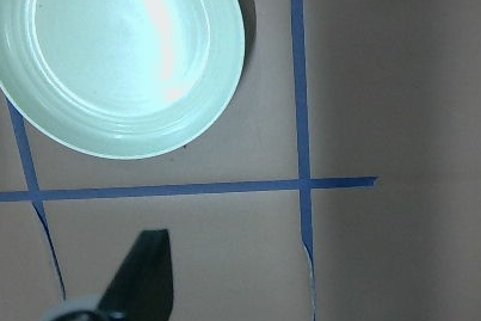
Query: Find how much the plate at (111,17) is above or below the end effector axis, per the wrist camera. No need to be exact.
Result: Up by 0.05 m.
